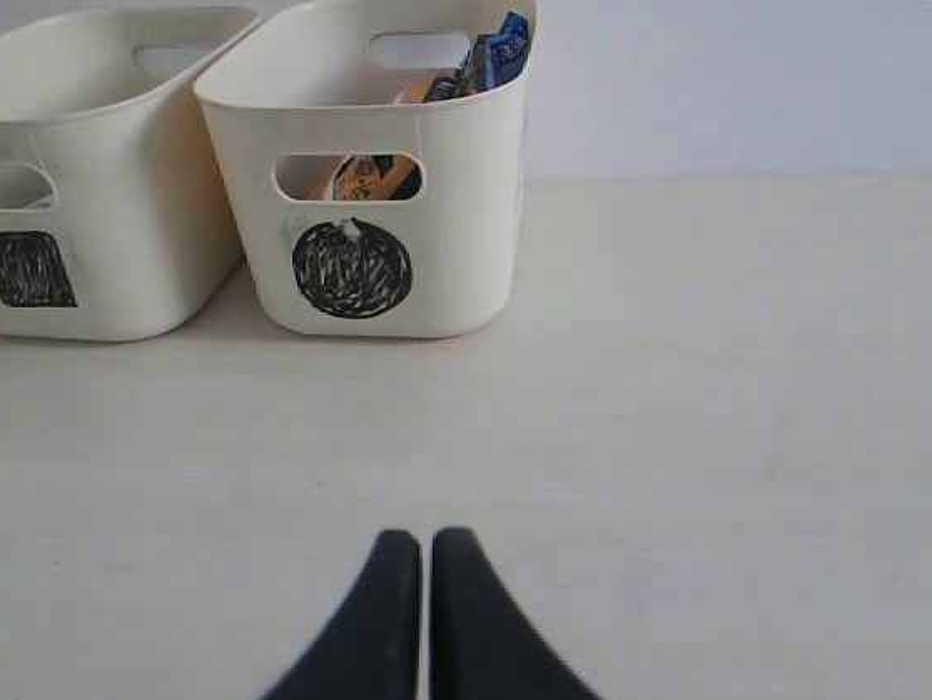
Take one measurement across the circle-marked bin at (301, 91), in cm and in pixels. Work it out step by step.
True size ≈ 16.2 cm
Edges: (222, 168), (521, 168)
Apparent size = 521 − 222 = 299 px
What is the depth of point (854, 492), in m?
0.363
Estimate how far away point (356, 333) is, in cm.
48.6
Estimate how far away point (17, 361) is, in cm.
50.1
